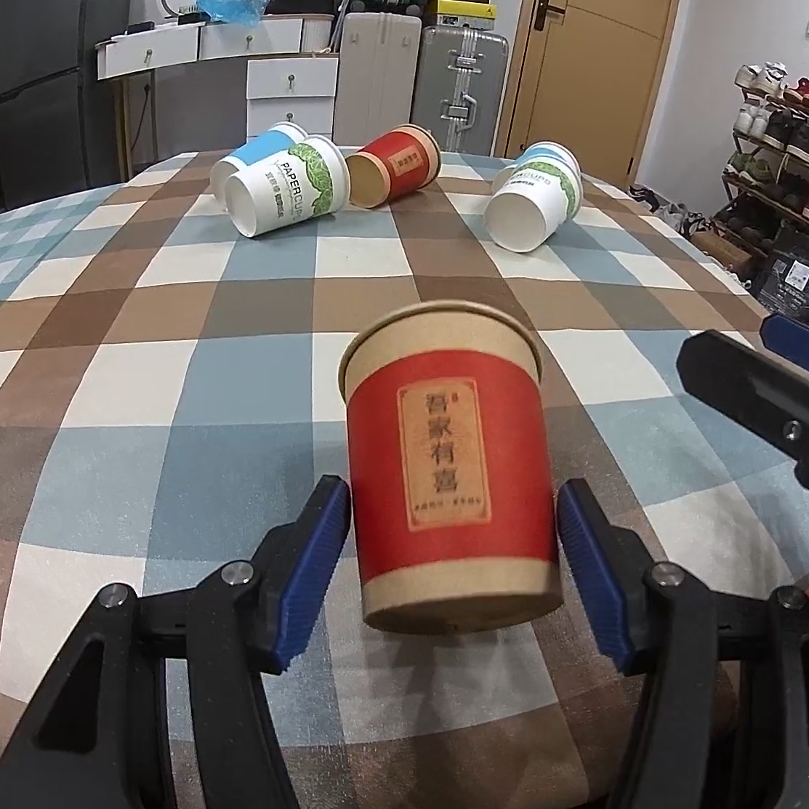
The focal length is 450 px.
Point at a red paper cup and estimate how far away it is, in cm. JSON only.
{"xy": [438, 384], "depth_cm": 11.6}
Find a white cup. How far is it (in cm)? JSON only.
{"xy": [297, 184], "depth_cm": 30.3}
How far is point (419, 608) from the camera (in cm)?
9.0
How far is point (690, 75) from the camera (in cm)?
186.4
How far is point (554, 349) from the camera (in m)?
0.256
